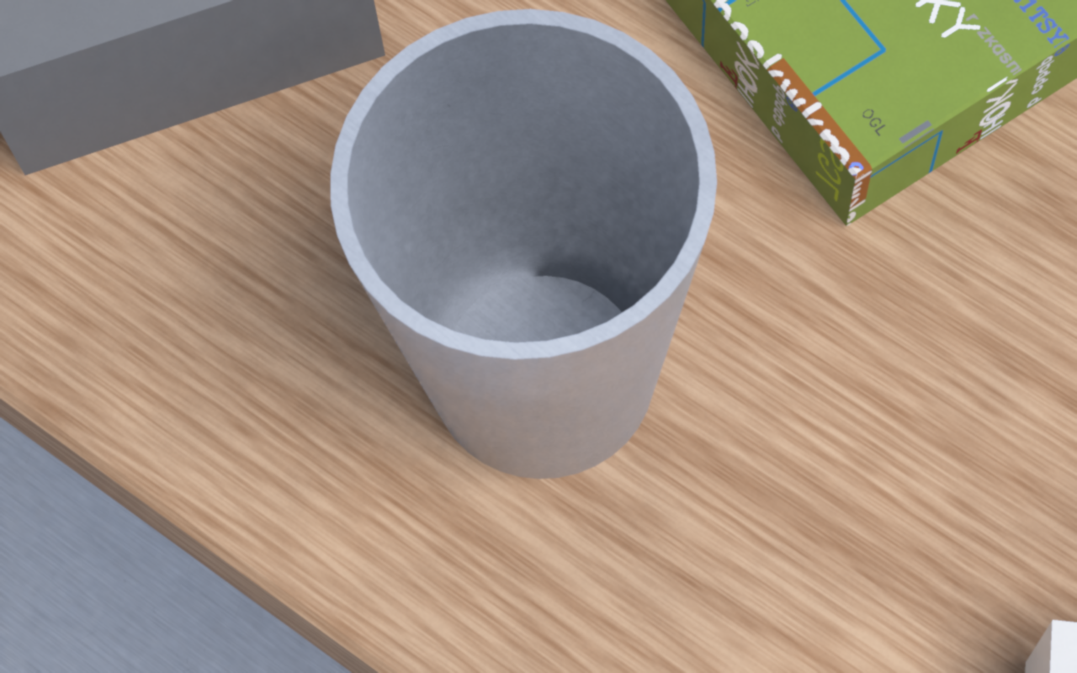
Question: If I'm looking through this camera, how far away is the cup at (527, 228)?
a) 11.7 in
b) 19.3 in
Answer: b) 19.3 in

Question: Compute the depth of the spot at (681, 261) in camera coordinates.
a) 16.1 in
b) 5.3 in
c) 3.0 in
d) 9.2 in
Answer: a) 16.1 in

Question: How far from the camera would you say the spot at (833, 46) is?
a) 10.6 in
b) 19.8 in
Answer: b) 19.8 in

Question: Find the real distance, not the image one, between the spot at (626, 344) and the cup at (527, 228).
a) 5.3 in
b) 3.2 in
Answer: b) 3.2 in

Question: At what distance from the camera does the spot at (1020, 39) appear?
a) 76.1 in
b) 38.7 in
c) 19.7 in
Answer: c) 19.7 in

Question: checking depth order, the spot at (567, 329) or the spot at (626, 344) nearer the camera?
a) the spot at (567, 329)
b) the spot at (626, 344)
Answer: b) the spot at (626, 344)

